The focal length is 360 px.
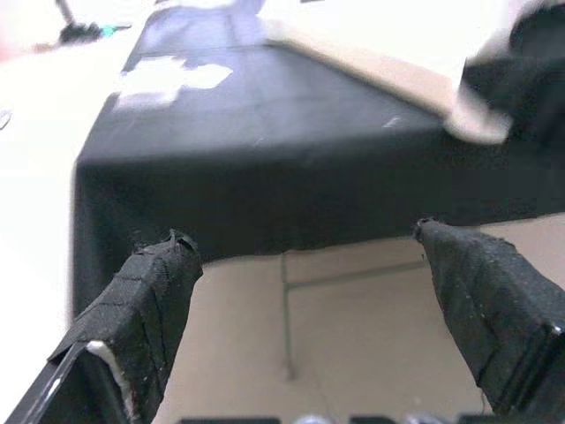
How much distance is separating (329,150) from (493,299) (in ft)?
0.676

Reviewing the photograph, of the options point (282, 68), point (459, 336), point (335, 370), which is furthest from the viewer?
point (335, 370)

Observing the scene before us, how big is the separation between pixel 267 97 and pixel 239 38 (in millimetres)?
172

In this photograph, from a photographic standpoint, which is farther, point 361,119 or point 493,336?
point 361,119

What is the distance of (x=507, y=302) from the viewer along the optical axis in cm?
7.0

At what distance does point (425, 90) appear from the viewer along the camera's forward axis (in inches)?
10.98

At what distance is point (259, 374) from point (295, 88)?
2.281 feet

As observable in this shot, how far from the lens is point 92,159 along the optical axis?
0.816 feet

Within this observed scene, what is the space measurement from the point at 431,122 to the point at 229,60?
22.5 centimetres

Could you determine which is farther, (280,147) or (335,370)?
(335,370)

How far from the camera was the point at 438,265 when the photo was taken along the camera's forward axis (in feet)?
0.315

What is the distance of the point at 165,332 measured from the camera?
0.079 metres

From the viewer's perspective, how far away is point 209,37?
17.48 inches

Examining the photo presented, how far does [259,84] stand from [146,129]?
118 mm

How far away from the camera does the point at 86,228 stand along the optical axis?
0.821 ft

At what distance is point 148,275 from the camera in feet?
0.248

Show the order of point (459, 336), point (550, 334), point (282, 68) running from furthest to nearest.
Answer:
point (282, 68) > point (459, 336) > point (550, 334)

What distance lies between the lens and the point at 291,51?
40.2cm

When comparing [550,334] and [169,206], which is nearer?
[550,334]

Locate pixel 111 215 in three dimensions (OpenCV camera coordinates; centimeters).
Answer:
(-12.5, 0.3, 25.8)

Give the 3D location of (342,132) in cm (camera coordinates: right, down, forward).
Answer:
(4.3, -6.0, 27.3)

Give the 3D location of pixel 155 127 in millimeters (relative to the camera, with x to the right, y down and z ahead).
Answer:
(-100, -65, 277)
